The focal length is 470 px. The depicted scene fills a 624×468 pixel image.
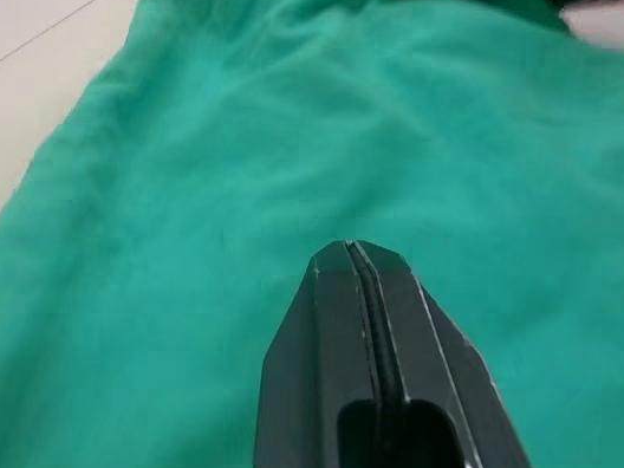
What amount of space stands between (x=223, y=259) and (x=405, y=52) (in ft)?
0.336

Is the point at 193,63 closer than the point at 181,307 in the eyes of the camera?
No

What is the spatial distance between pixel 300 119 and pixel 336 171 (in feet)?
0.094

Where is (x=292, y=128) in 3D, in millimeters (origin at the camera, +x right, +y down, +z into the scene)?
(-6, -33, 147)

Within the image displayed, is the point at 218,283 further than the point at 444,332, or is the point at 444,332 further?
the point at 218,283

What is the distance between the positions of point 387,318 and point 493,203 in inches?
2.86

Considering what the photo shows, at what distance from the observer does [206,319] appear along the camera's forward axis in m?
0.106

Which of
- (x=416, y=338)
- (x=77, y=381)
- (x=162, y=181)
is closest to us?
(x=416, y=338)

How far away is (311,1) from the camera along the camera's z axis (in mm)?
200

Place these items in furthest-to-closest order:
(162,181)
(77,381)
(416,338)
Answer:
(162,181)
(77,381)
(416,338)

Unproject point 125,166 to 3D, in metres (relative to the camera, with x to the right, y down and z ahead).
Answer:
(-0.058, -0.021, 0.143)

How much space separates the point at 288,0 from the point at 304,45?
38mm

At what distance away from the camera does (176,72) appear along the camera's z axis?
0.177m

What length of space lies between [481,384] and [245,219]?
0.078m

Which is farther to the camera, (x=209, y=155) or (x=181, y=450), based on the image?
(x=209, y=155)

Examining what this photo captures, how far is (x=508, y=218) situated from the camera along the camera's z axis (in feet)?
0.399

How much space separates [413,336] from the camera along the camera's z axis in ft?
0.212

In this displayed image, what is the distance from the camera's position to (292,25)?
188 mm

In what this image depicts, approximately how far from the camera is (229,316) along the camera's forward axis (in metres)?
0.106

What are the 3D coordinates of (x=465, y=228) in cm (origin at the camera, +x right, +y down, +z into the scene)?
(3.9, -0.1, 11.9)

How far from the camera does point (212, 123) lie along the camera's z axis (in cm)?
15.3

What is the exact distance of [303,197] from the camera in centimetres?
12.6

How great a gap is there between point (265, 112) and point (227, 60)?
46 mm
